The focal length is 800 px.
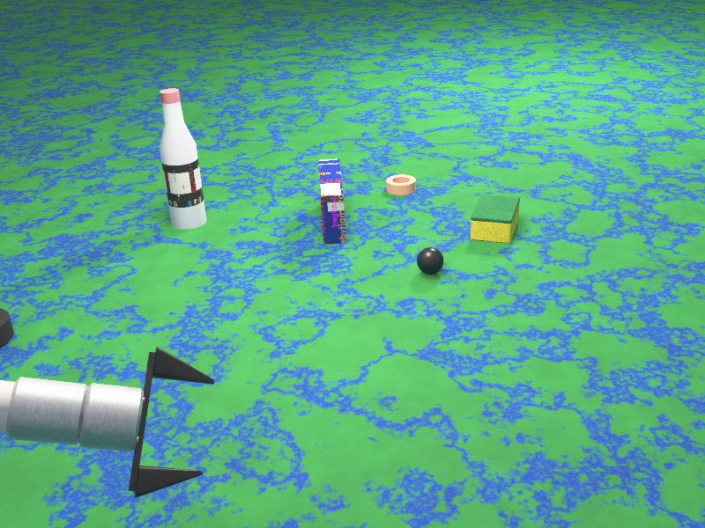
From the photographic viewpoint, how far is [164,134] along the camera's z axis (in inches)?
51.59

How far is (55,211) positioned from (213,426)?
0.750 meters

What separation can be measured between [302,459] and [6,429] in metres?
0.296

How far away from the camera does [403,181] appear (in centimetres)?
149.5

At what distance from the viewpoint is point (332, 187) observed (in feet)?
4.202

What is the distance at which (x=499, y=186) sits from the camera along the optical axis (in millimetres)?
1479

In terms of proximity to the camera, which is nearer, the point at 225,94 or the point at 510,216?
the point at 510,216

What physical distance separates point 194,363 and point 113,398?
0.316 metres

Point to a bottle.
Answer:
[181, 166]

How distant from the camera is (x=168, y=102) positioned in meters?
1.285

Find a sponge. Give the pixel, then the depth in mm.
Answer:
(494, 218), 1253 mm

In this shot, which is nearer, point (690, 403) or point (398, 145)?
point (690, 403)

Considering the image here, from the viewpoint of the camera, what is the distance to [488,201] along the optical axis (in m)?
1.313

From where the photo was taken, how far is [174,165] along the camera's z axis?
131.8 cm

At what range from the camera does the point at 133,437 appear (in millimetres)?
684

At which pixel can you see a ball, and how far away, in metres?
(430, 260), 1.159 metres

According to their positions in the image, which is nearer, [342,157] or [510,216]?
[510,216]

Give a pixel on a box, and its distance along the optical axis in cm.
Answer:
(332, 201), 125.8 cm

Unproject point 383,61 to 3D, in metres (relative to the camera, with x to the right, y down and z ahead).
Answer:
(0.094, -0.608, 2.408)

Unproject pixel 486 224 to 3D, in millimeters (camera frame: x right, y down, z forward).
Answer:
(209, -61, 1260)

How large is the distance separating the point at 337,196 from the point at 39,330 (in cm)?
47.6
